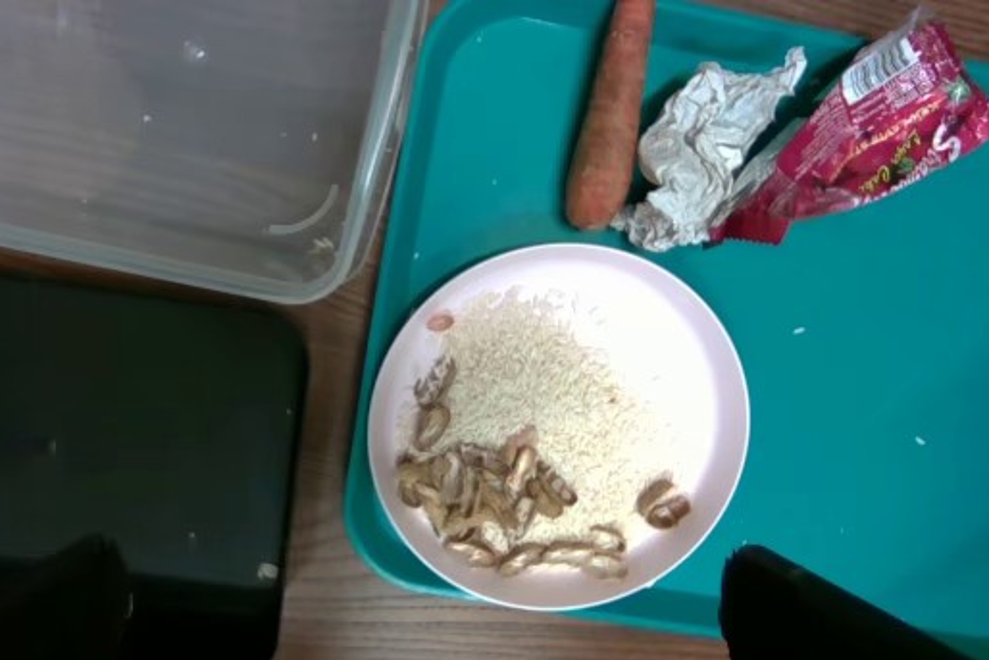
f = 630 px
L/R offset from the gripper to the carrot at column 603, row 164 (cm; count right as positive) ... 7.8
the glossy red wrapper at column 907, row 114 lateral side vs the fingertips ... right
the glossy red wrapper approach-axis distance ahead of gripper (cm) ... 22.0
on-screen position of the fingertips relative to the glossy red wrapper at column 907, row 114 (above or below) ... below
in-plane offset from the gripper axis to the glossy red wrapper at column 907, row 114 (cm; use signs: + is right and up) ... (21.2, 4.5)
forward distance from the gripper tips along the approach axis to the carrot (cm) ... 21.1
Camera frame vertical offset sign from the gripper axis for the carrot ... up
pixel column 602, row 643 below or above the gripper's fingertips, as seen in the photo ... below
